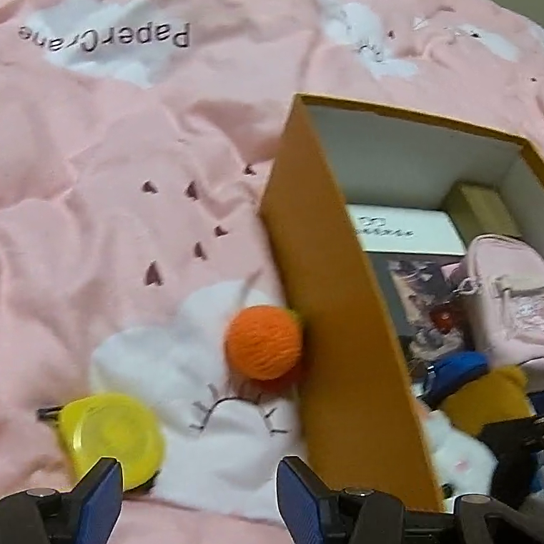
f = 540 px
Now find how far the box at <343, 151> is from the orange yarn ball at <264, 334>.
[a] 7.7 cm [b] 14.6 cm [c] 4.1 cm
[b]
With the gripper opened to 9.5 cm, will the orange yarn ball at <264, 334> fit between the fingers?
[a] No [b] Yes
[b]
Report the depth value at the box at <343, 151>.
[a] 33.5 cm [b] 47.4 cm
[a]
